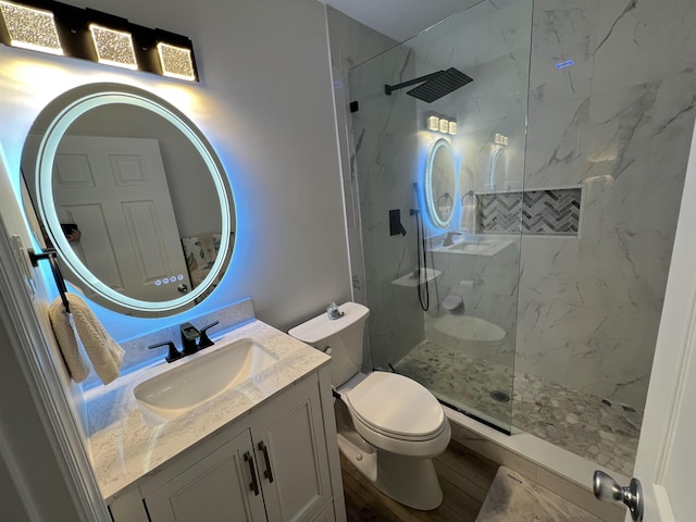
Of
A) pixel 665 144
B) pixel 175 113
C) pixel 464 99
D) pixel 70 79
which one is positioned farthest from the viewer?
pixel 464 99

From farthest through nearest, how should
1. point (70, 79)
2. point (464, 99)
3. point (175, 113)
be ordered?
point (464, 99), point (175, 113), point (70, 79)

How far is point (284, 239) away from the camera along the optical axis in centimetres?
156

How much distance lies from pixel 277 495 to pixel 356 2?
232 centimetres

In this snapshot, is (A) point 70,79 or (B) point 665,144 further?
(B) point 665,144

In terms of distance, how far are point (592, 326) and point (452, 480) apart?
1.32 meters

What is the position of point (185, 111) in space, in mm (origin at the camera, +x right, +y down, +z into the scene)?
(-664, -611, 1189)

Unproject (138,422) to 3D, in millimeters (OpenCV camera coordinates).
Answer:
(-612, 472, 852)

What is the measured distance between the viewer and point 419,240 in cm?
236

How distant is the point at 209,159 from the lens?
1260 millimetres

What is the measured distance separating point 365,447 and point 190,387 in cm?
112

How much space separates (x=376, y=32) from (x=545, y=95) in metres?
1.14

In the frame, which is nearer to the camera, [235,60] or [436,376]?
[235,60]

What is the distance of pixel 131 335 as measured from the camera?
3.69 feet

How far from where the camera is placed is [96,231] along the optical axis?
40.9 inches

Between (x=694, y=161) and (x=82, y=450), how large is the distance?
1122 mm

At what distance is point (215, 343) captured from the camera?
1253 mm

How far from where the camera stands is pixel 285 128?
150 cm

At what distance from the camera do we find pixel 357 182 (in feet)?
6.34

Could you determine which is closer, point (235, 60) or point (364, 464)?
point (235, 60)

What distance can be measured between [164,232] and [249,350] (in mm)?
605

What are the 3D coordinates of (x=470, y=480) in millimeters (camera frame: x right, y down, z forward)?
(639, 1145, 1521)

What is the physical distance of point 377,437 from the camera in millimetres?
1311
